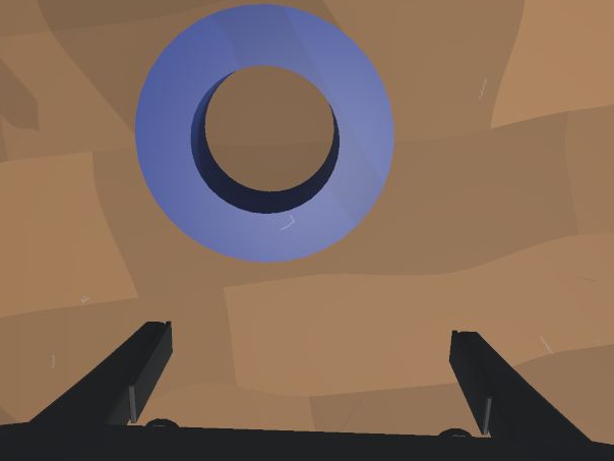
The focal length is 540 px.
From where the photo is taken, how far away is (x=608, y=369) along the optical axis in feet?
0.516

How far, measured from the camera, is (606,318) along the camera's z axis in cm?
15.2

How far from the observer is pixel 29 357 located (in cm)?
15.3

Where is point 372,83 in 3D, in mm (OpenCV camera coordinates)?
(14, -31, 111)

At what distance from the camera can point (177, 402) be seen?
158 mm

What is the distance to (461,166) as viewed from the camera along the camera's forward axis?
136mm

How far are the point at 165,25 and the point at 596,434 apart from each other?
0.554ft

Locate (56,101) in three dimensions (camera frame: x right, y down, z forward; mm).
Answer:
(-61, -31, 129)

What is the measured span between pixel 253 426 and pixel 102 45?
0.113m

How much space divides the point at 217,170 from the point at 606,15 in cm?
10.0

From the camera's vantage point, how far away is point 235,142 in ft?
0.438

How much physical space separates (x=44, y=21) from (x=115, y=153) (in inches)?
1.32

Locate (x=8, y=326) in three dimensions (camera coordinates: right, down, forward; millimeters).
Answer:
(-83, 26, 149)

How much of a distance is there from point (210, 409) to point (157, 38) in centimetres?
10.4

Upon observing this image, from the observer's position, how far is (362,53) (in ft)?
0.357

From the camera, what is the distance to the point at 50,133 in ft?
0.433

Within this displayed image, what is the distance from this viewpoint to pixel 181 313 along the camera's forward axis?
0.489ft

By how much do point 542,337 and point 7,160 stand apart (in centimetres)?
15.1
